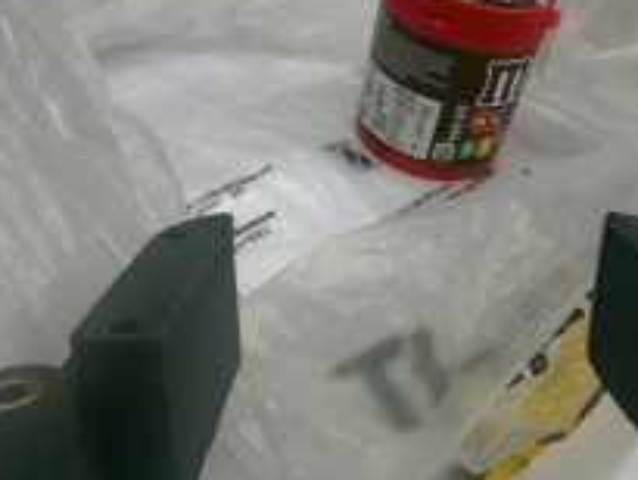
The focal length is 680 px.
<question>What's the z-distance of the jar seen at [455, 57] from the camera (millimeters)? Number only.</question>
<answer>243</answer>
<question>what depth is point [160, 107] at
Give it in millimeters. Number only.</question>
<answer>289</answer>
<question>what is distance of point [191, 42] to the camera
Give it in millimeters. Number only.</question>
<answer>336</answer>
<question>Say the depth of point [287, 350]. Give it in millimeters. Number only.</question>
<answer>131</answer>
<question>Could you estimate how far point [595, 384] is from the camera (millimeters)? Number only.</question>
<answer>175</answer>
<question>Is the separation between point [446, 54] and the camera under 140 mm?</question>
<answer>no</answer>
